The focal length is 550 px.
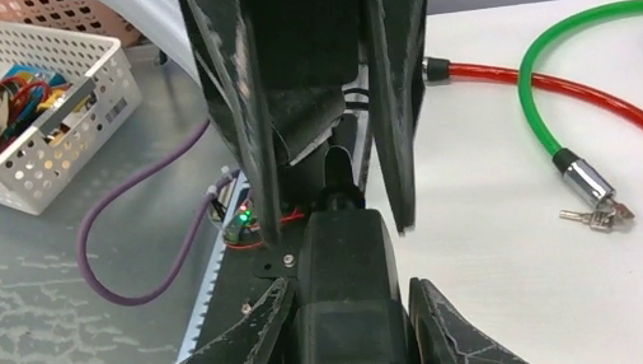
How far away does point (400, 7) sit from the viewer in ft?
0.537

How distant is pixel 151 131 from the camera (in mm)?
660

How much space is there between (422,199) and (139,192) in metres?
0.300

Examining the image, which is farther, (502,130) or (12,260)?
(12,260)

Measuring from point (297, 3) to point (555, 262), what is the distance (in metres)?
0.309

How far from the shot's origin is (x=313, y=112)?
0.420 metres

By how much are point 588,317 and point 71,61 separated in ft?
2.163

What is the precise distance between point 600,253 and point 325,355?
1.241ft

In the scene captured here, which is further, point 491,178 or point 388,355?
point 491,178

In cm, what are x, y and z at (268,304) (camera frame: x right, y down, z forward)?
(-1.1, 2.7, 12.1)

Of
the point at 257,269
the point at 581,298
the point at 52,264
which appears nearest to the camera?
the point at 581,298

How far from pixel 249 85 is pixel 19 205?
0.527 meters

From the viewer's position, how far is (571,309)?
38.0 cm

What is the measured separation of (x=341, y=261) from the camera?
11.5 cm

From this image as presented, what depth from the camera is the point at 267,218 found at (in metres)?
0.159

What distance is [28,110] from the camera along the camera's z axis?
0.698 metres

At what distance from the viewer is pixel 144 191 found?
0.592 metres

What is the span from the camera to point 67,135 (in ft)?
2.009

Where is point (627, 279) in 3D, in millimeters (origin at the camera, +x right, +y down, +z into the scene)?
(226, 71, 384)

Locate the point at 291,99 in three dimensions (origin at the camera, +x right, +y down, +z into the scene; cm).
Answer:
(-2.1, -5.9, 41.3)

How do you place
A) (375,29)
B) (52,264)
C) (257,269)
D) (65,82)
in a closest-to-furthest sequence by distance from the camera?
(375,29) < (257,269) < (52,264) < (65,82)

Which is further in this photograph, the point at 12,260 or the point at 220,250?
the point at 12,260

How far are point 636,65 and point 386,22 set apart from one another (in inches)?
18.55
